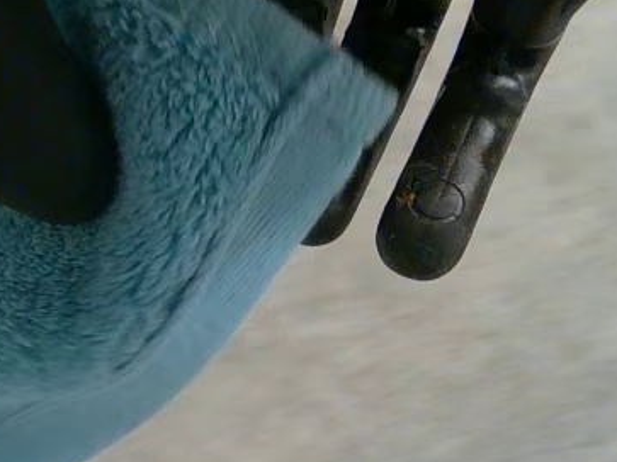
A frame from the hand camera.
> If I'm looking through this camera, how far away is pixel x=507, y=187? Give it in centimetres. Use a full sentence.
From where the picture was taken, pixel x=507, y=187 is about 67.2 centimetres away.
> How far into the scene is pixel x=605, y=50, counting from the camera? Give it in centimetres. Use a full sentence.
Along the camera's viewing axis, pixel x=605, y=50 is 68.5 centimetres out.
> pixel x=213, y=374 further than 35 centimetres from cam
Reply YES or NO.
YES
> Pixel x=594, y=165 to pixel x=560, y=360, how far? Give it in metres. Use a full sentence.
The 3D distance between pixel x=594, y=165 and pixel x=560, y=360 comes to 0.190 metres.
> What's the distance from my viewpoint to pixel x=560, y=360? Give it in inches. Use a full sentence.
From the lens, pixel x=560, y=360 is about 26.8 inches away.
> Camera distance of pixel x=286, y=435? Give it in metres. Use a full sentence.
The z-distance from the camera to pixel x=286, y=435 is 0.645 metres.
